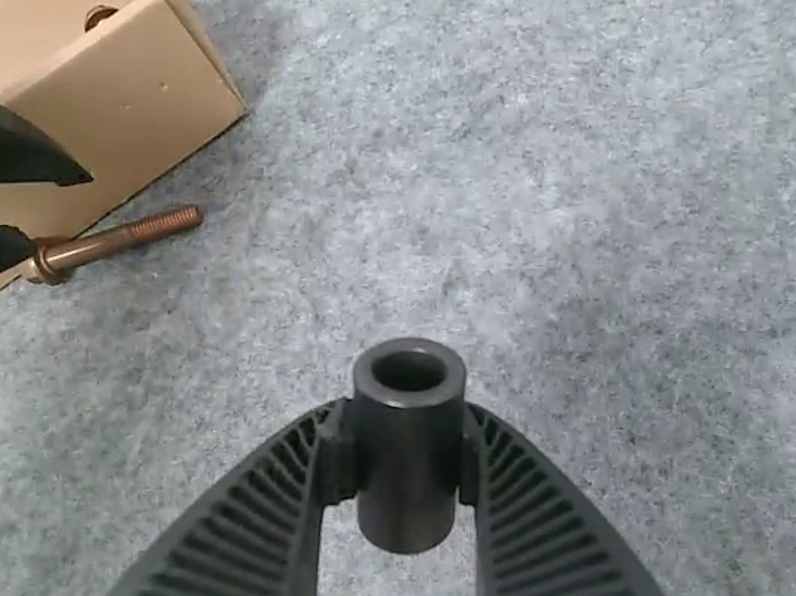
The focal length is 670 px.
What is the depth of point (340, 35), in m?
0.310
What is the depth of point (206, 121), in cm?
28.9
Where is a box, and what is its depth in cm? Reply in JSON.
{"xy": [90, 85], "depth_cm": 25.0}
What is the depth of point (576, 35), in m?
0.282
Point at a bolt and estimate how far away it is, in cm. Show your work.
Location: (111, 242)
Edge pixels: (29, 265), (198, 226)
Size in pixels = √((198 - 29)² + (265 - 226)²) = 173 px
True size ≈ 6.8 cm
Depth = focal length · true size / size in pixels = 670 · 6.8 / 173 = 26.3 cm
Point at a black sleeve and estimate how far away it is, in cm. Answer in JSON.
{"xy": [409, 400], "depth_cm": 11.3}
